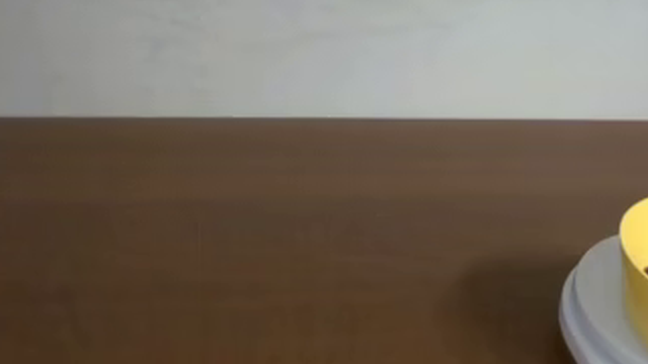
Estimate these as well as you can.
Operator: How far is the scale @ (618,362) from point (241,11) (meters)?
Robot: about 0.421 m
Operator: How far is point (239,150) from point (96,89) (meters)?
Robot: about 0.147 m
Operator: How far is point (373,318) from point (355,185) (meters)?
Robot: about 0.161 m
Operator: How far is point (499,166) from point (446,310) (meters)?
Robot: about 0.207 m
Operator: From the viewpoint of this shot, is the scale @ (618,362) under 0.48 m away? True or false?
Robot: true
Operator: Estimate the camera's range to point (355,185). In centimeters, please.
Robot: about 52.1 cm
